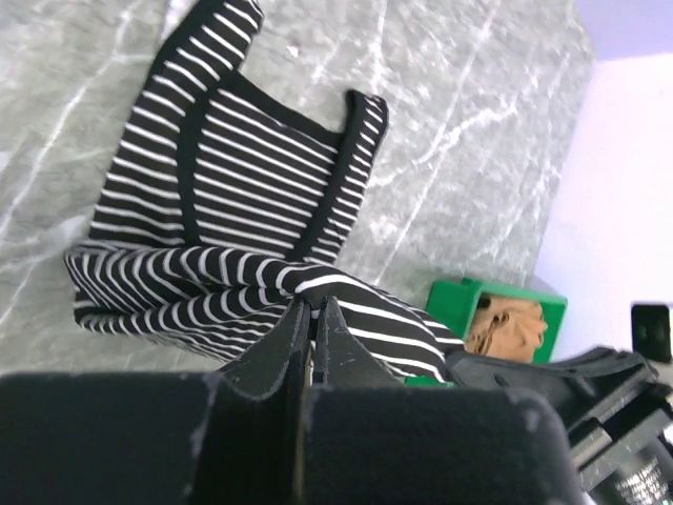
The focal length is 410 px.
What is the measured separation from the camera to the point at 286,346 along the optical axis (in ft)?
0.312

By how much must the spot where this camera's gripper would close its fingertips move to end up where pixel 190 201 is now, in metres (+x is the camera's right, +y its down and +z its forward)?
(-0.085, -0.052, 0.110)

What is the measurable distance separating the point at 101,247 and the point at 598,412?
0.307 metres

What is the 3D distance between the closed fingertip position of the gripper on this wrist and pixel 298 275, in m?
0.013

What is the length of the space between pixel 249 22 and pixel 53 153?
0.463ft

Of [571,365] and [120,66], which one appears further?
[571,365]

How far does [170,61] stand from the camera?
0.233 m

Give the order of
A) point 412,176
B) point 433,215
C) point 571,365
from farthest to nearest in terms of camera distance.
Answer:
point 433,215, point 412,176, point 571,365

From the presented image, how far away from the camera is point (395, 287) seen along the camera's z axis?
1.453 ft

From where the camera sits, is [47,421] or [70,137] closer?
[47,421]

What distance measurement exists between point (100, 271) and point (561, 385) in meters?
0.281

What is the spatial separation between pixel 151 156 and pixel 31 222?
2.76 inches

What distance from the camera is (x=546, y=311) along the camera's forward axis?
700 mm

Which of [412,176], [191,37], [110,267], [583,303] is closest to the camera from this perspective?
[110,267]

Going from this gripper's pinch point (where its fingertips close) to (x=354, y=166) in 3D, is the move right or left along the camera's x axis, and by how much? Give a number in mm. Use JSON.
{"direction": "right", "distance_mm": 23}

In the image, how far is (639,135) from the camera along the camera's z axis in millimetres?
673

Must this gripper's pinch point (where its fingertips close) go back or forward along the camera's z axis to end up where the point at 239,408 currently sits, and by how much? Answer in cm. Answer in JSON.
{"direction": "back", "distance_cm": 10.7}

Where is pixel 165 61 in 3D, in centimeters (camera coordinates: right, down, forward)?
(-9.6, -11.0, 23.1)

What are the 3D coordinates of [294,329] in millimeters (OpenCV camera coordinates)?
(-10, 19, 106)

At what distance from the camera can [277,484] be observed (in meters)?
0.067

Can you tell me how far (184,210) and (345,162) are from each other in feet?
0.448

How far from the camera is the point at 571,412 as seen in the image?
255 millimetres

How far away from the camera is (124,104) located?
22.4 cm

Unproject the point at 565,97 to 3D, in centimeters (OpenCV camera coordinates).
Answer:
(36.7, -25.1, 64.9)

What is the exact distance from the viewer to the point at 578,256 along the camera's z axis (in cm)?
71.1

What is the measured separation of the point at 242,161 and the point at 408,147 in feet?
0.617

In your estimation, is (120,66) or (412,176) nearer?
(120,66)
